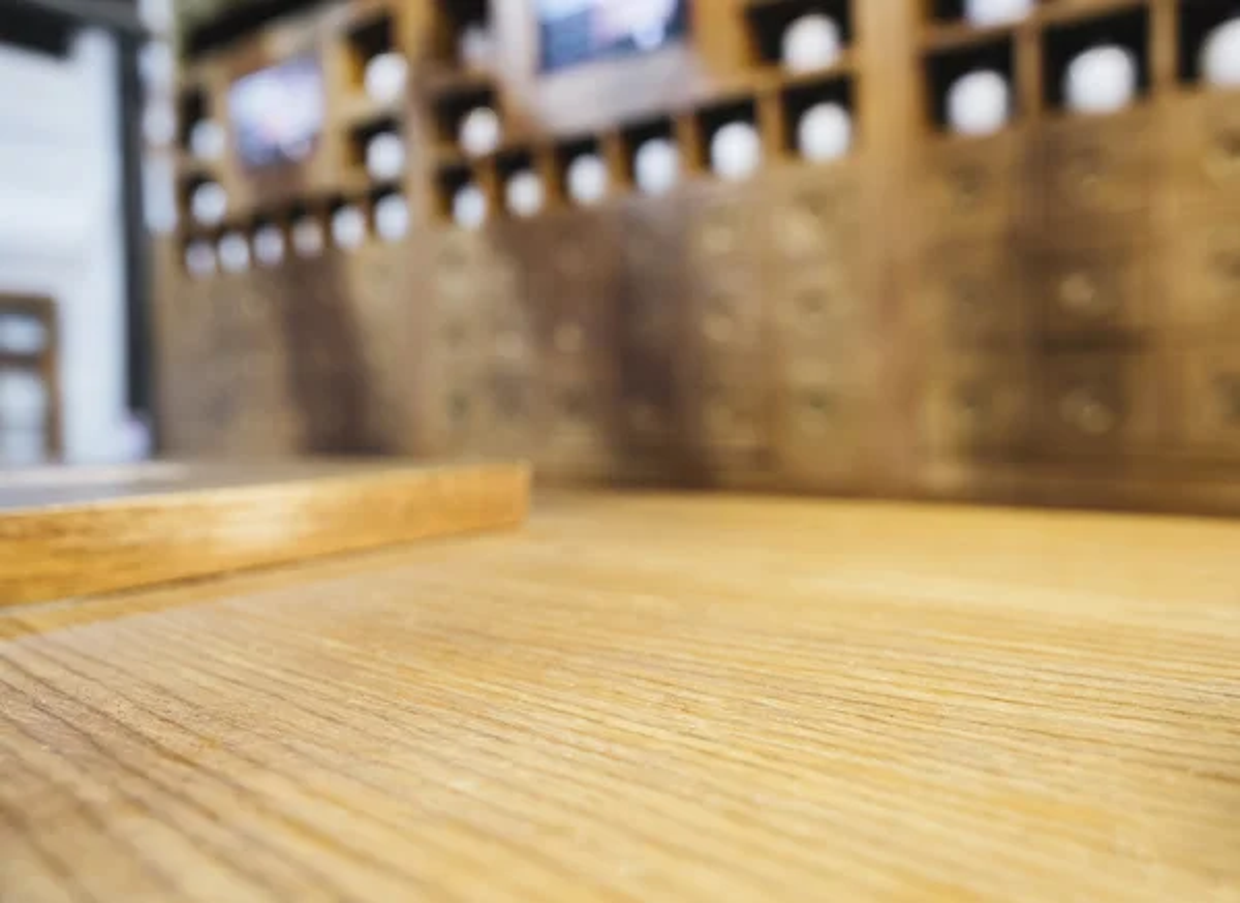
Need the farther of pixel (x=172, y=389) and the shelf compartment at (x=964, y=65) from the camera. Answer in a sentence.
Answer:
I think pixel (x=172, y=389).
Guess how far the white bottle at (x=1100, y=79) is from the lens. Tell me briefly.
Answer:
Estimated at 2.37 meters.
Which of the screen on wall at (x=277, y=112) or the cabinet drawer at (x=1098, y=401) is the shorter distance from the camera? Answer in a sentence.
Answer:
The cabinet drawer is closer.
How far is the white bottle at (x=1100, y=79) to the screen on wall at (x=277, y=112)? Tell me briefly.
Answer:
Close to 2.23 meters.
